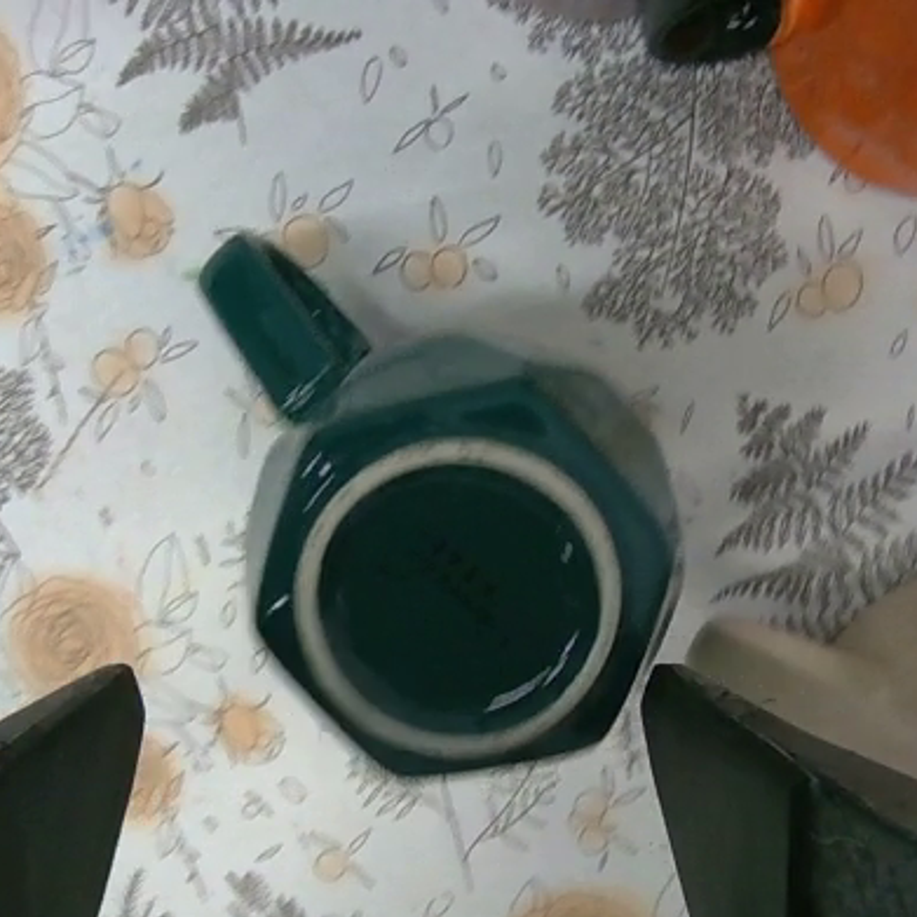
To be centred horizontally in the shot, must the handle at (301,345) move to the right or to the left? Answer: right
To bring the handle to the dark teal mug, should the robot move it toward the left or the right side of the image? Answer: right
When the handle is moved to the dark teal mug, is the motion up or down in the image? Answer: down
